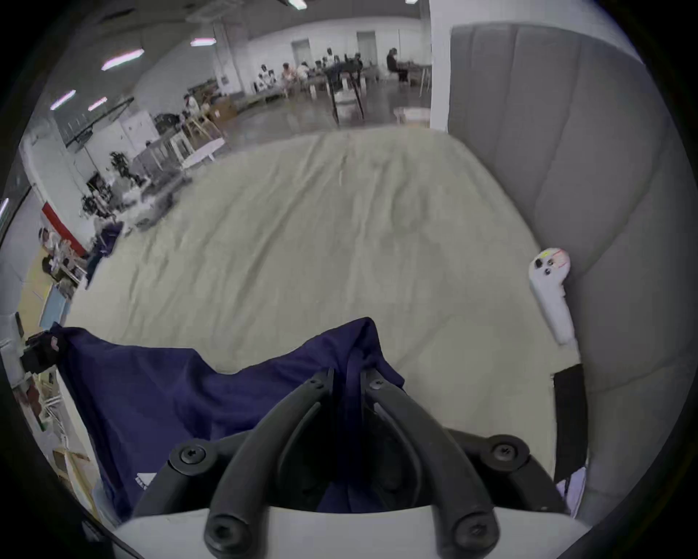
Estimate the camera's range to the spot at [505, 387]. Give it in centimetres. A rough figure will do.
17 centimetres
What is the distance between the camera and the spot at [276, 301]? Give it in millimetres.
265 millimetres
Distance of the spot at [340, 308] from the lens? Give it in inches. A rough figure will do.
10 inches
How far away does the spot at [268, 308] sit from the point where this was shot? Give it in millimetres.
261 millimetres
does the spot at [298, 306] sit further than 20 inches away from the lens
No
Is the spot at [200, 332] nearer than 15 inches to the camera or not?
Yes
